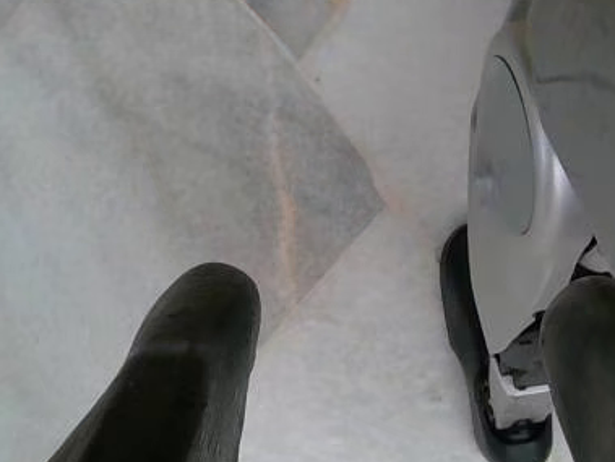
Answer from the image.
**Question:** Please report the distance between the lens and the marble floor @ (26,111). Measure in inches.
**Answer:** 22.8

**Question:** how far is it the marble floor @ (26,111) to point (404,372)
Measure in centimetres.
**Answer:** 38.5

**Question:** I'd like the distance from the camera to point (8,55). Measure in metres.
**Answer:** 0.579

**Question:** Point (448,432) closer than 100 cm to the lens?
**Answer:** Yes.

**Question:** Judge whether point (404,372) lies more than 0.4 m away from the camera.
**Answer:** Yes.

